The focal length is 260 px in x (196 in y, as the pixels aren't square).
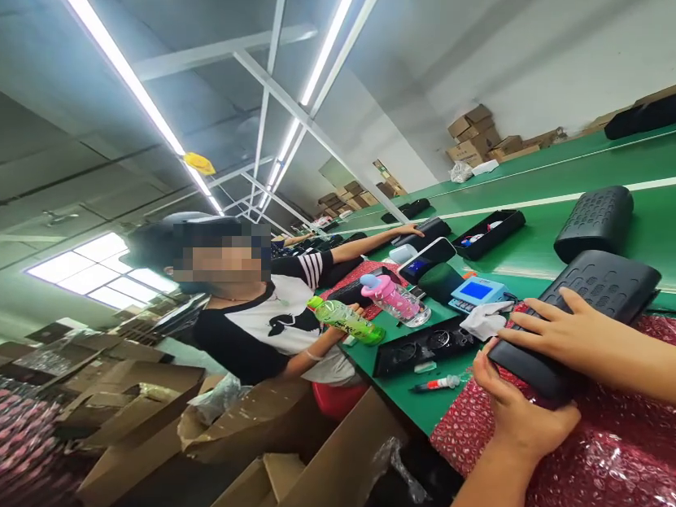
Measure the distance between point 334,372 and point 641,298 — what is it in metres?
0.912

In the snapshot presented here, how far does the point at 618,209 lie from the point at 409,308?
1.620ft

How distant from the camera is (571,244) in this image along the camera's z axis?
1.160ft

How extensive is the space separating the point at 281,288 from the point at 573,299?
33.11 inches

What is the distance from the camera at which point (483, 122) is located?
3.067 metres

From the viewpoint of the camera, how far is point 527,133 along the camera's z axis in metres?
3.344

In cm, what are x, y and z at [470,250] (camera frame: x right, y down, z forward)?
(35.3, -1.6, 64.1)

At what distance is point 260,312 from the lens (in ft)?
2.695

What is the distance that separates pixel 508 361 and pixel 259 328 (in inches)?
27.53

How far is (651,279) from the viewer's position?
0.184 meters

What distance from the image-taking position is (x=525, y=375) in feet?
0.664

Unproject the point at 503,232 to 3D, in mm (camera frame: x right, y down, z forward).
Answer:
(448, -85, 627)

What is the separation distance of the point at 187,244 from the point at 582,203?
2.895 feet

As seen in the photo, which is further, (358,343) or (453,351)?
(358,343)

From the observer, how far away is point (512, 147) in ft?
9.962

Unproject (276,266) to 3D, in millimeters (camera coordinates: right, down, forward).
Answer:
(-211, 67, 1102)

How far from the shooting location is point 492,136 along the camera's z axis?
10.536 ft

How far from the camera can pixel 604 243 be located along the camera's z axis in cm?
31.2

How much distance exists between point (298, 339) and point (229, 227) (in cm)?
45.1
